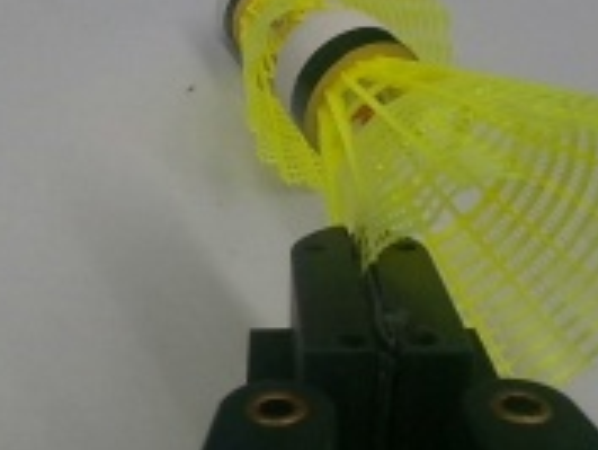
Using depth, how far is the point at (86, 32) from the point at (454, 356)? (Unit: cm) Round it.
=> 20
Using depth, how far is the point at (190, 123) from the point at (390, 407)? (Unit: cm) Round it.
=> 16
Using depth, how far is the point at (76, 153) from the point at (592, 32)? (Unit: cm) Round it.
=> 23
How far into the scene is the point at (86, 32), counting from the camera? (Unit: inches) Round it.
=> 9
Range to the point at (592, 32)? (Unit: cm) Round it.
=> 32
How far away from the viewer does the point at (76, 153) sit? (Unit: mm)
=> 204
